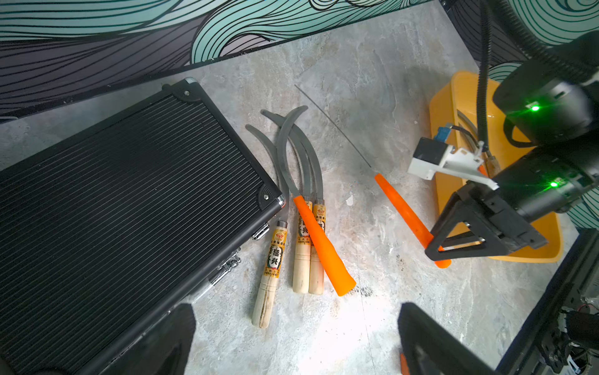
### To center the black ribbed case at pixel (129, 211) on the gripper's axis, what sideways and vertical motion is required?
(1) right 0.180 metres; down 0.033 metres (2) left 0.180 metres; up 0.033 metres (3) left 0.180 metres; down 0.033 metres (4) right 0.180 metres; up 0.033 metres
3

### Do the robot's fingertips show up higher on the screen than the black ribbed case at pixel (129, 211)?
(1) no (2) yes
1

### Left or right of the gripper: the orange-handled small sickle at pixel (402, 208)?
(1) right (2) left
1

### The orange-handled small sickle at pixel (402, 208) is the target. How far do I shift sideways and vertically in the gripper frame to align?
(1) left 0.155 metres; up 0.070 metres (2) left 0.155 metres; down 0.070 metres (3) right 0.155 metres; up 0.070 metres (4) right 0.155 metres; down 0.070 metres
4

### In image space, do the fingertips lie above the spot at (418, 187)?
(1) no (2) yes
1

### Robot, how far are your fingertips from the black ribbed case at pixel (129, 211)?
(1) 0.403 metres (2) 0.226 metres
2

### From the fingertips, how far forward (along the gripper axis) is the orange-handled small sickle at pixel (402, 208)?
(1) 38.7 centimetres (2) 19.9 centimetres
2

